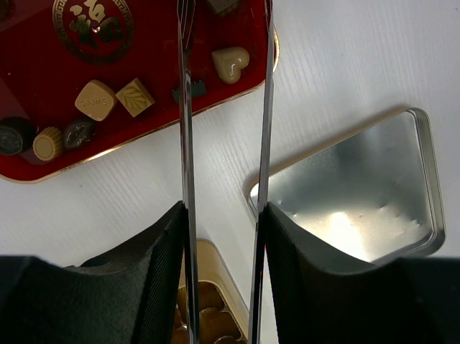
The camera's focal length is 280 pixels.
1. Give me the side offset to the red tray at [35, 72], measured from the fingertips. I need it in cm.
Should be 14.2 centimetres to the left.
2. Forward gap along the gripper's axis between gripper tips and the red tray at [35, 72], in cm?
11.2 centimetres.
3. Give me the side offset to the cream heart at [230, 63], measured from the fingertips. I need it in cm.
Roughly 0.4 centimetres to the right for the cream heart at [230, 63].
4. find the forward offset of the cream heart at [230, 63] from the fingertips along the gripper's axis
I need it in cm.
Estimated 12.1 centimetres.
